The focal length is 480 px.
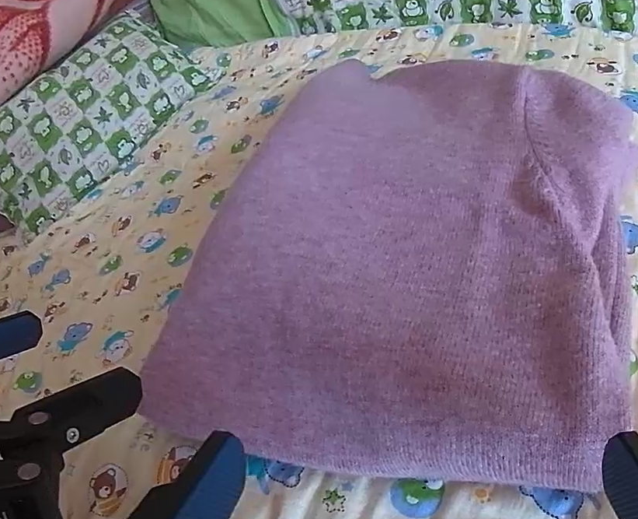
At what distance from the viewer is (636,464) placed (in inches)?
2.98

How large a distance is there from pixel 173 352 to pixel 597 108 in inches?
9.94

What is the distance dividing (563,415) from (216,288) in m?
0.16

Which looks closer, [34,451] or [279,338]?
[34,451]

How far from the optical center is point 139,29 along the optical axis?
0.59 meters

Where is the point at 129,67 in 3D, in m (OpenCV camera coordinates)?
(-0.260, -0.251, 0.565)

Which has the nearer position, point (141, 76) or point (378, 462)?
point (378, 462)

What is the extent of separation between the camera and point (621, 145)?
0.21 meters

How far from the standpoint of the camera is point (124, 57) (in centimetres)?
56.5

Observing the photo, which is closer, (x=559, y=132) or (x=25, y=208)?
(x=559, y=132)

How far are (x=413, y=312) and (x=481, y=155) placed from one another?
9.8 cm

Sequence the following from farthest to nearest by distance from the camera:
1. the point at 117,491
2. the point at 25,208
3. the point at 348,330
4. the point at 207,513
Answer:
the point at 25,208, the point at 117,491, the point at 348,330, the point at 207,513

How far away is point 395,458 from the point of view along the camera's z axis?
156mm

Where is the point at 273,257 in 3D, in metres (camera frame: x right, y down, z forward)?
(-0.021, -0.001, 0.224)

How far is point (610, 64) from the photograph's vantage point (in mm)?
333

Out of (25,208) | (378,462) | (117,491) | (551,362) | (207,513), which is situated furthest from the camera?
(25,208)

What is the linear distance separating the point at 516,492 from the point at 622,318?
0.270 feet

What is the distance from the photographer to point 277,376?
0.626ft

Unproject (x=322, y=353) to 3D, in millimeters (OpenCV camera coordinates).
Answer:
(1, 36, 184)

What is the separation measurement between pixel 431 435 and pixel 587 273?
0.08 metres

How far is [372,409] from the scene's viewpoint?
16.2 centimetres

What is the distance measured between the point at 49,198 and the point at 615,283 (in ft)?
1.90

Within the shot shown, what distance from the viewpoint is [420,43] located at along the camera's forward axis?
0.46m
